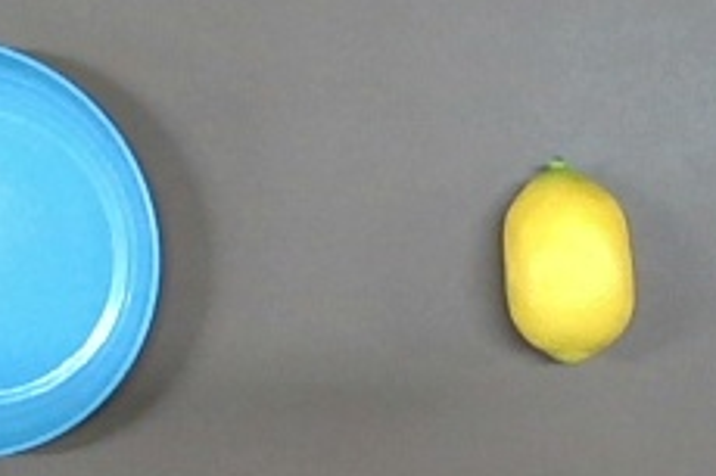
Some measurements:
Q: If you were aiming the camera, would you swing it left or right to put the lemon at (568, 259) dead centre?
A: right
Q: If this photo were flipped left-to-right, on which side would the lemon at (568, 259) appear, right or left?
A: left
